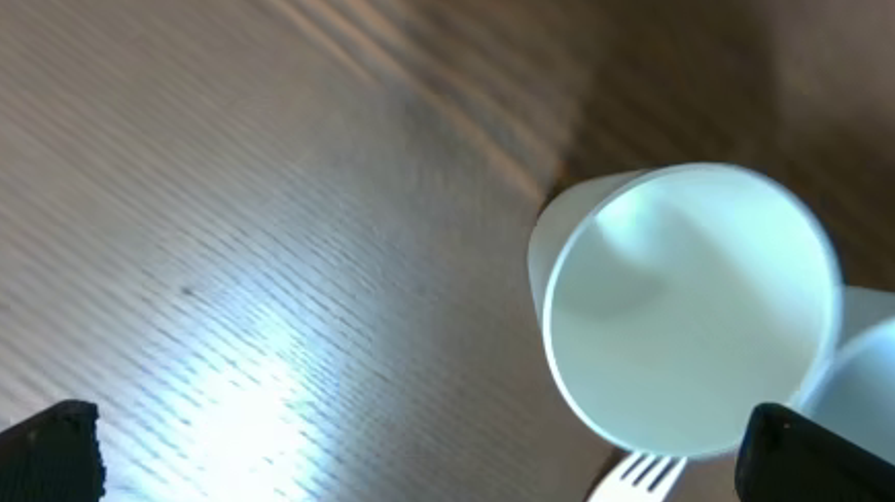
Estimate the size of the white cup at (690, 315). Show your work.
Physical size ≈ 7.8 cm
Edge pixels: (666, 169), (714, 453)
Size in the image = √((714 - 666)² + (453 - 169)²) = 288 px
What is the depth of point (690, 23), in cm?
24.7
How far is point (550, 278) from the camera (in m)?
0.18
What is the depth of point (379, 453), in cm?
26.5
